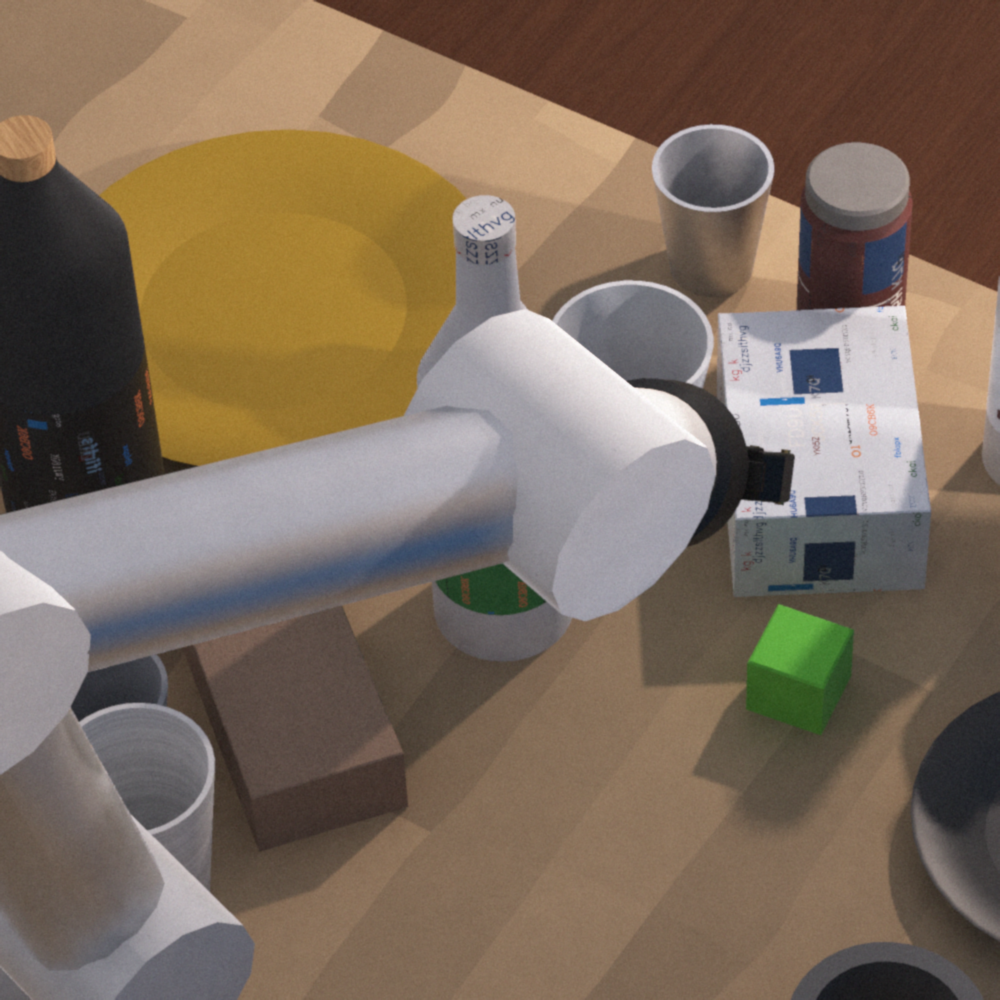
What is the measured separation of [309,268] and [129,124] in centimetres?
17.0

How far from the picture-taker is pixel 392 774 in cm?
197.5

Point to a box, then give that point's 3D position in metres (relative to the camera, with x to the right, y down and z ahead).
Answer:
(840,447), at (0.182, -0.028, 2.060)

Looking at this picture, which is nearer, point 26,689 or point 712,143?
point 26,689

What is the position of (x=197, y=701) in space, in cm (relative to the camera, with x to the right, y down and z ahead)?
(-16.1, 10.7, 205.0)

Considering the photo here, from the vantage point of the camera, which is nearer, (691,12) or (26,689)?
(26,689)

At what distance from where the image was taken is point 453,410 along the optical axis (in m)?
1.57

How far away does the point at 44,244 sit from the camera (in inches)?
74.97

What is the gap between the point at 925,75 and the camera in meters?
3.67

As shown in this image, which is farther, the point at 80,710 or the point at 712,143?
the point at 712,143

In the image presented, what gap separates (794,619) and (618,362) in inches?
8.43

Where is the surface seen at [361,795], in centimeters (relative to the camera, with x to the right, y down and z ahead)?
(-7.1, 15.2, 197.9)

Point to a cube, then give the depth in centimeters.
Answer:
(799, 669), 199.7 centimeters

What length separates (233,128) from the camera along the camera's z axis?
2.33 m

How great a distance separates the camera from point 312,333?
2211mm

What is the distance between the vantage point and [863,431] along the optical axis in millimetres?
2067

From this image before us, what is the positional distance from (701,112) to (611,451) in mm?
2134

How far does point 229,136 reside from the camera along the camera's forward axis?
229.7 centimetres

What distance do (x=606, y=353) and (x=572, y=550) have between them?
0.61 meters
